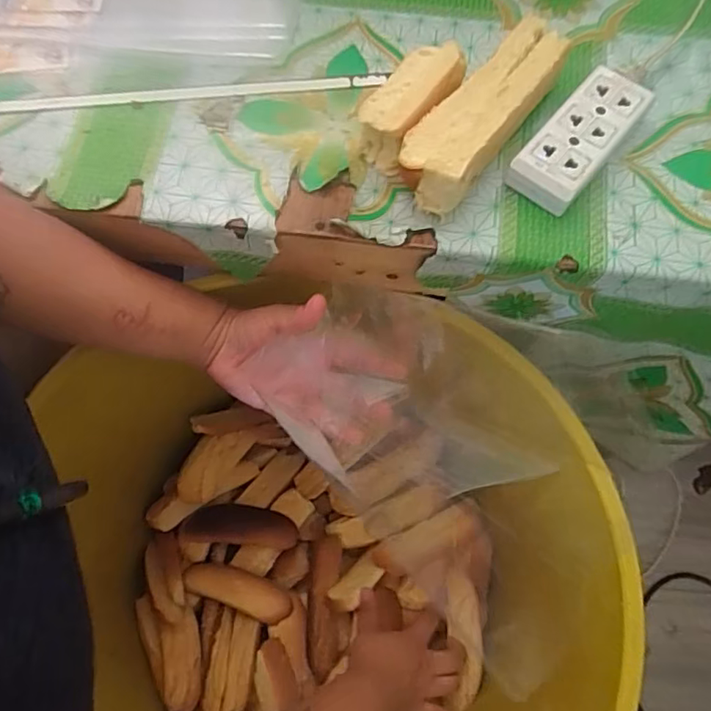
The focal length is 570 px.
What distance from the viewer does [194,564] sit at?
0.61 metres

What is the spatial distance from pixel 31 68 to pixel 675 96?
1.480ft

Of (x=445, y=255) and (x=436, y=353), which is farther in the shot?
(x=436, y=353)

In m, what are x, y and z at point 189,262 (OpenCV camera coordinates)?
(-0.123, -0.068, 0.418)

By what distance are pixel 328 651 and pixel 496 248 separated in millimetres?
434

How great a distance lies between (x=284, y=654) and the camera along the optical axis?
556 millimetres

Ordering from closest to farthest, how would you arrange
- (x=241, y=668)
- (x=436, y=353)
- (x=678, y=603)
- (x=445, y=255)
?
(x=445, y=255)
(x=436, y=353)
(x=241, y=668)
(x=678, y=603)

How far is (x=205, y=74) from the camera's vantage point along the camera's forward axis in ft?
1.34

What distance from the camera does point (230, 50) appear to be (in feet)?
1.36

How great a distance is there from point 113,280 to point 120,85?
145 mm

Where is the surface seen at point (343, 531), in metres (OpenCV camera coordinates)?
(-0.014, 0.191, 0.610)

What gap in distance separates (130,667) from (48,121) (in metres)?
0.49

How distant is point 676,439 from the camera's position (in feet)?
1.85

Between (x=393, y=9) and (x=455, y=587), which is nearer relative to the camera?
(x=393, y=9)

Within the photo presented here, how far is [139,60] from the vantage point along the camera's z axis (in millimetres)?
414

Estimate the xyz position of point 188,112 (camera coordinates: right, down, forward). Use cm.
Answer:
(-11.4, -16.6, 39.2)

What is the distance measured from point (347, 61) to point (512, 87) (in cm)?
12.5

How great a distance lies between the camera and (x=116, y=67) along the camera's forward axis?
41.0 centimetres

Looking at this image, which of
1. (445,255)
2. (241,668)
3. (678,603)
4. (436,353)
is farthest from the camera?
(678,603)

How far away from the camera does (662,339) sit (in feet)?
1.43

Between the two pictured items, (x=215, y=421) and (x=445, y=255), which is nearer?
(x=445, y=255)

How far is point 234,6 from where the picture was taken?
0.43m
